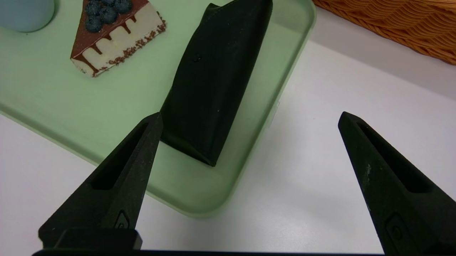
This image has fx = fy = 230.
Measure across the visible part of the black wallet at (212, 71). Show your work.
True span: about 6.7 cm
Edge pixels: (182, 59), (246, 85)
Span in pixels = sqrt((246 - 182)^2 + (85 - 59)^2) = 69 px
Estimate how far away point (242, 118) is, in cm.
23.7
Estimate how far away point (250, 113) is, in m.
0.238
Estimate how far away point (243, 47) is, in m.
0.213
